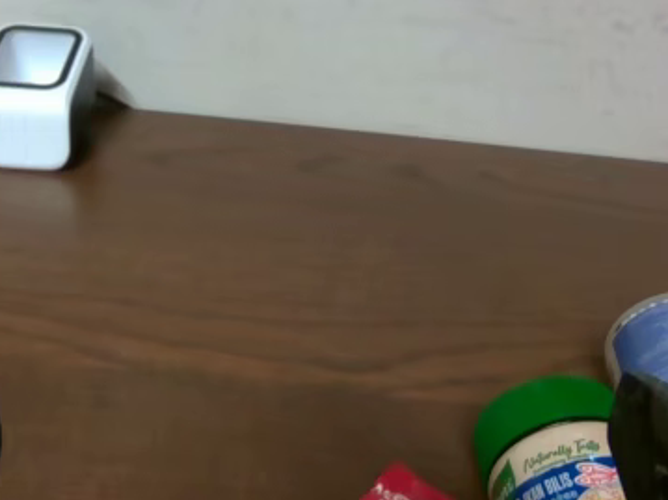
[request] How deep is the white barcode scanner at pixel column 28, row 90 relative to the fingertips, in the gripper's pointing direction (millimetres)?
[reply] 388 millimetres in the pointing direction.
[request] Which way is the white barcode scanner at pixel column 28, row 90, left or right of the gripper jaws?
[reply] I'd say left.
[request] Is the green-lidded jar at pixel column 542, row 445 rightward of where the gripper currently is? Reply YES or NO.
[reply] YES
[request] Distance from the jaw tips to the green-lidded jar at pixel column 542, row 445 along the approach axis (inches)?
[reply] It's 3.9 inches.
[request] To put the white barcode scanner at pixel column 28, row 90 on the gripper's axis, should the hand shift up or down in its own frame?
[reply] The gripper should go down.
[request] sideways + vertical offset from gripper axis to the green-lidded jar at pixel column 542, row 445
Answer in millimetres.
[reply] The gripper should go 93 millimetres to the right and 105 millimetres down.
